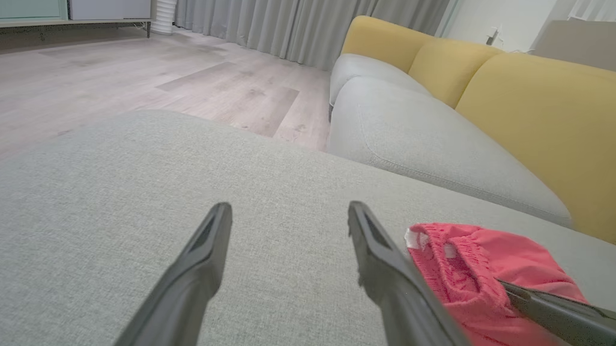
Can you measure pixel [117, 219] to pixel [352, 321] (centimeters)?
21.1 centimetres.
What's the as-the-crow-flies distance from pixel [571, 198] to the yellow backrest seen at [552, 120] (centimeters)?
29.3 centimetres.
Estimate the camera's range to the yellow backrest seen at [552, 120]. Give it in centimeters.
94.5 centimetres.
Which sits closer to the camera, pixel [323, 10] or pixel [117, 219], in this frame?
Pixel [117, 219].
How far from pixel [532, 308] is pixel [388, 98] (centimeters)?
102.2 centimetres.
